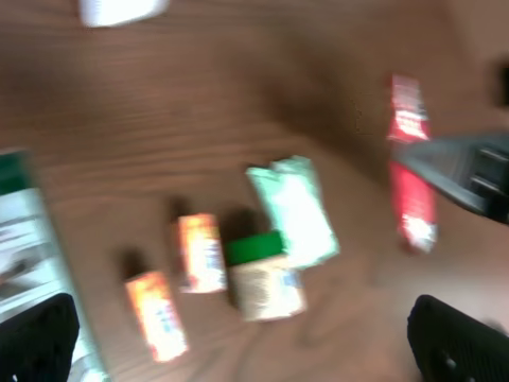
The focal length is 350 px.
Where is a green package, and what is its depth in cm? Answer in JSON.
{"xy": [285, 181], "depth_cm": 42.6}
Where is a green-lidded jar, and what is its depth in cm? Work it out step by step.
Location: (269, 292)
Edges: (254, 235), (275, 319)
Span in the image = sqrt((275 - 254)^2 + (319 - 235)^2) = 87 px
Physical span ≈ 8.3 cm
Distance = focal length * physical span / span in the image = 350 * 8.3 / 87 = 33.4 cm
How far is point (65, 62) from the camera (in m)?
0.366
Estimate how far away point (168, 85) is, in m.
0.416
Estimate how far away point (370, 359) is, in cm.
45.6
